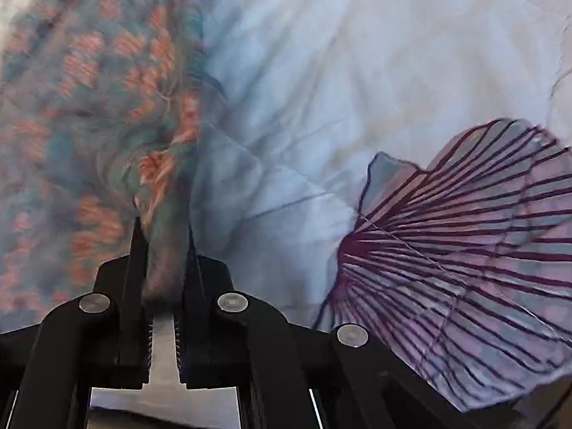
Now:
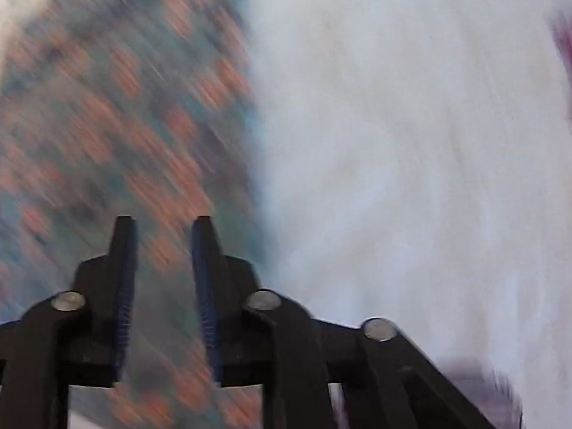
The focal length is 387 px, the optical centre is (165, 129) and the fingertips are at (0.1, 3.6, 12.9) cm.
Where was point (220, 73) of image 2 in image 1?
out of view
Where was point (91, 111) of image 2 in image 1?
[82, 46]
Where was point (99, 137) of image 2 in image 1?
[90, 64]
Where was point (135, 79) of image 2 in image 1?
[118, 6]
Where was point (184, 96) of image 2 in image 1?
out of view
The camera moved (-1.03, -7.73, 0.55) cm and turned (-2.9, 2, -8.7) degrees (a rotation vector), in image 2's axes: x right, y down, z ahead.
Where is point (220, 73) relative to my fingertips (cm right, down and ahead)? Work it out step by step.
Match in image 1: out of view, so can't triangulate
Estimated depth ≈ 21.5 cm
Right of the camera = (x − centre x) × depth / focal length = (220 − 165) × 21.5 / 387 = 3.1 cm
Down from the camera = (y − centre y) × depth / focal length = (73 − 129) × 21.5 / 387 = -3.1 cm
Offset = (right, down, depth) − fingertips = (3.1, -3.1, 21.5) − (0.1, 3.6, 12.9) = (3.0, -6.7, 8.6) cm
Between the fingers? no
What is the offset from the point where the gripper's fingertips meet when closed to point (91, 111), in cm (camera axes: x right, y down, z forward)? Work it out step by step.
Match in image 1: (82, 46)
Lens distortion: small
Without the rotation = (82, 46) rotated by (2.9, -2, 8.7) degrees = (82, 12)
Parallax in y = 12 − 111 = -99 px
Pixels from centre = 12 − 129 = -117 px
Depth = (focal length × move down − pixels from centre × move ahead) / parallax = (387 × (-7.73) − (-117) × 0.55) / (-99) = (-2991.51 − (-64.35)) / (-99) = -2927.16 / (-99) = 29.6 cm
Right of the camera = (x − centre x) × depth / focal length = (91 − 165) × 29.6 / 387 = -5.7 cm
Down from the camera = (y − centre y) × depth / focal length = (111 − 129) × 29.6 / 387 = -1.4 cm
Offset = (right, down, depth) − fingertips = (-5.7, -1.4, 29.6) − (0.1, 3.6, 12.9) = (-5.8, -5.0, 16.7) cm
Between the fingers? no
